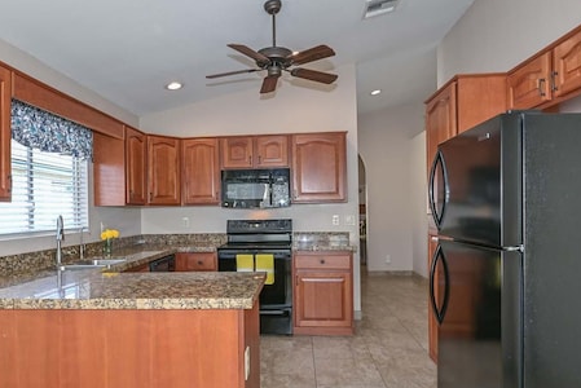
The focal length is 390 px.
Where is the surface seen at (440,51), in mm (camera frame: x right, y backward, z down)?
(1671, -4515, -1594)

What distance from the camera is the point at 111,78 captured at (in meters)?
3.40

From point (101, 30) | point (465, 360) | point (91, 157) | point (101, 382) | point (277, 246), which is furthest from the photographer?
point (277, 246)

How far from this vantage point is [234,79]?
4.22 m

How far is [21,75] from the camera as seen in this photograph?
2117 mm

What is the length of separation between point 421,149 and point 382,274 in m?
2.34

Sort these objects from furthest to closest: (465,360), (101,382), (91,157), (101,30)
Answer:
(91,157), (101,30), (465,360), (101,382)

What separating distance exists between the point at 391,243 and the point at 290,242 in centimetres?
346

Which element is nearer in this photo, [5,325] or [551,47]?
[5,325]

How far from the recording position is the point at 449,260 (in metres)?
2.14

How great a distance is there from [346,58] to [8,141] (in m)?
3.39

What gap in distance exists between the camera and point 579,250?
60.6 inches

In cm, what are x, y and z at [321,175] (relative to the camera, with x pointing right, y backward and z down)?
(33, -419, -19)

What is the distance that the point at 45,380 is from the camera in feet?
5.01

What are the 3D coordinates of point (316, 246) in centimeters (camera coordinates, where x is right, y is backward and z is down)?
(27, -411, 56)

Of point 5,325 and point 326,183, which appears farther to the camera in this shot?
point 326,183

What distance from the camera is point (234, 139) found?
426 centimetres

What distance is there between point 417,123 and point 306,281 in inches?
180

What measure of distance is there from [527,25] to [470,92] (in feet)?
2.33

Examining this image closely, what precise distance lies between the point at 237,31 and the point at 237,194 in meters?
1.74

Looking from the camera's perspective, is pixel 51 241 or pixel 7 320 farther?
pixel 51 241

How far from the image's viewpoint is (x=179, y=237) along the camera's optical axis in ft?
15.0

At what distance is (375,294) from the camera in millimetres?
5694
